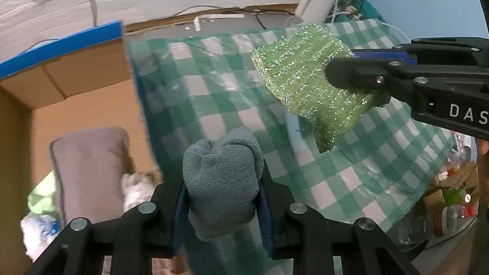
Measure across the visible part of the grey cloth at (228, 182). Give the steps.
Real span ≈ 3.0 cm
Edges: (187, 188), (259, 179)
Apparent span = sqrt((259 - 187)^2 + (188 - 179)^2) = 73 px
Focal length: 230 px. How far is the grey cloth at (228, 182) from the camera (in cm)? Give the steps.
Depth = focal length * real span / apparent span = 230 * 3.0 / 73 = 9.5 cm
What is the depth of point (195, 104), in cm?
30.5
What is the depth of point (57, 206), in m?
0.198
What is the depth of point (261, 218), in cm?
8.4
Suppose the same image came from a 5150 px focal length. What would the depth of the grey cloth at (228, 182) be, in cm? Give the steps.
Depth = focal length * real span / apparent span = 5150 * 3.0 / 73 = 211.6 cm
